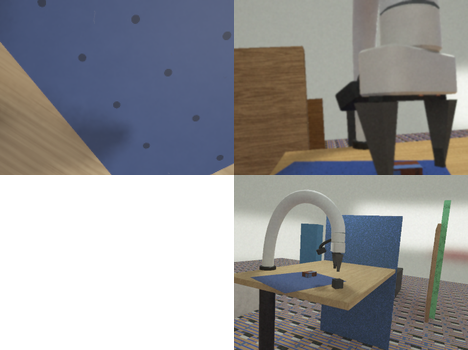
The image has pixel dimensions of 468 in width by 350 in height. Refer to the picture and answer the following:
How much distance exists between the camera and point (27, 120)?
0.15 meters

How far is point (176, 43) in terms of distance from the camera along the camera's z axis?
0.451ft

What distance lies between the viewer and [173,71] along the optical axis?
14.2cm

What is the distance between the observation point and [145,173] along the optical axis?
163 millimetres

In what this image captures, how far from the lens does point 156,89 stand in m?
0.14

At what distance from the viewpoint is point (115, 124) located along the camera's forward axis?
151 mm
